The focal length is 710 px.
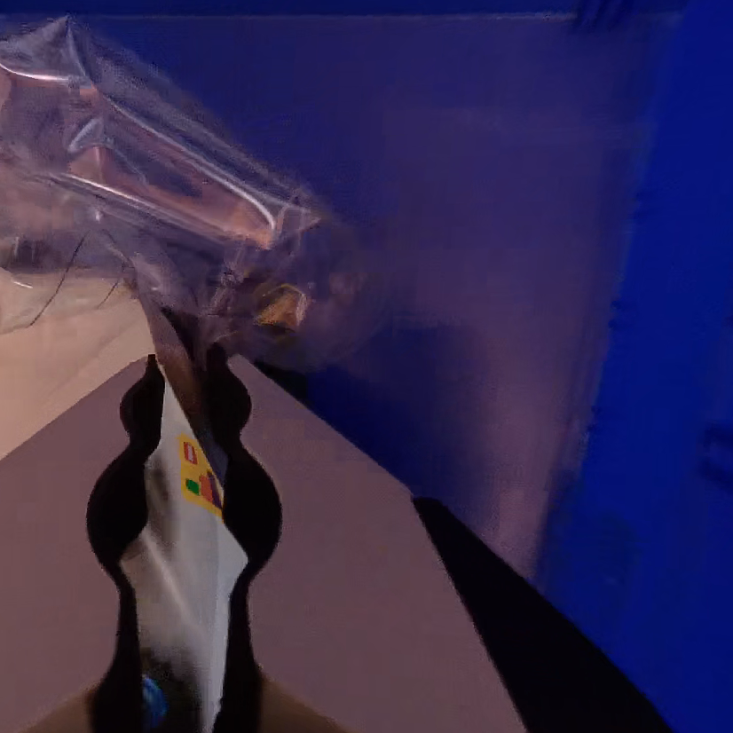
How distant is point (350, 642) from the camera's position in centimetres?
7.5

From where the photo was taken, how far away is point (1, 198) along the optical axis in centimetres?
12.3

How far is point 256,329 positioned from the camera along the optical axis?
0.142 meters

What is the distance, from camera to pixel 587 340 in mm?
178

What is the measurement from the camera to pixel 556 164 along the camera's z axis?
17.8 centimetres

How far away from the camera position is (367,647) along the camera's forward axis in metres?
0.074
